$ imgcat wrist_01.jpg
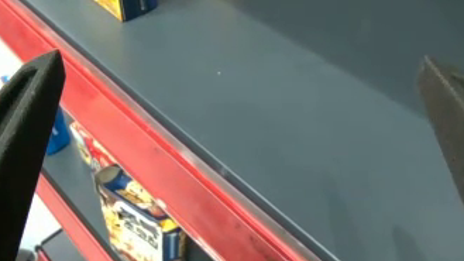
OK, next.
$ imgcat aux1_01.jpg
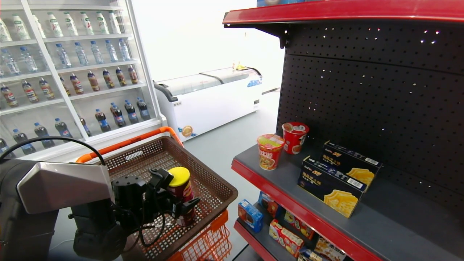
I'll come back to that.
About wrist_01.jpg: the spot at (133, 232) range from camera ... 55.4 cm
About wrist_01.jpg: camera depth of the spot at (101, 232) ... 66.3 cm
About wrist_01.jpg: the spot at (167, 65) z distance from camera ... 33.7 cm
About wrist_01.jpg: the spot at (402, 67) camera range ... 34.3 cm
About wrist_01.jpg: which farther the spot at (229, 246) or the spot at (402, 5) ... the spot at (402, 5)
